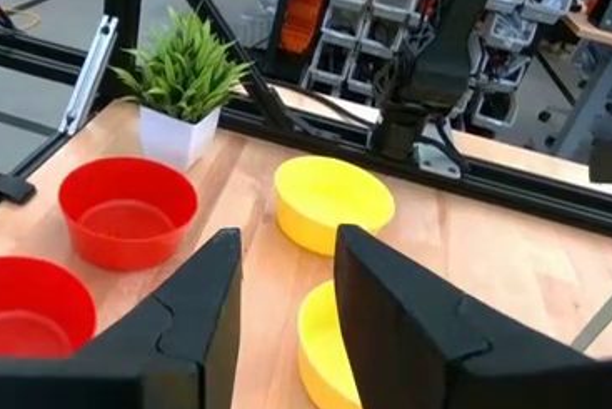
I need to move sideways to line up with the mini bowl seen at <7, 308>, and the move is 17.2 cm to the left.
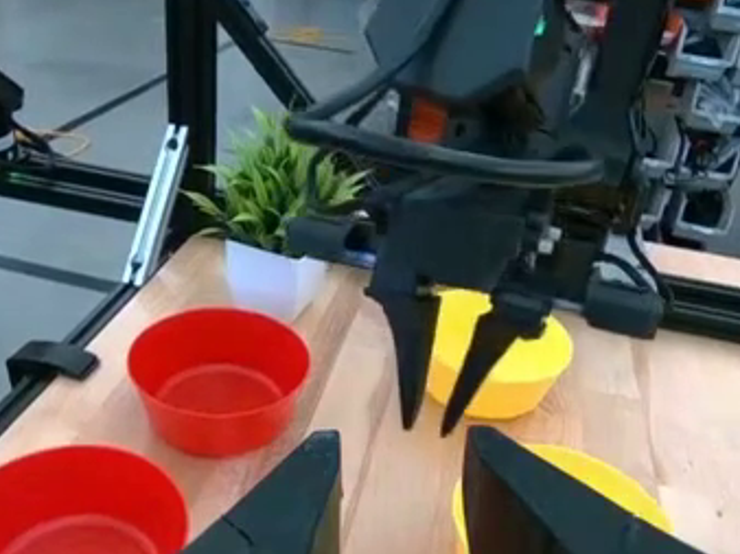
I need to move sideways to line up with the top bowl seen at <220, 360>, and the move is 9.1 cm to the left.
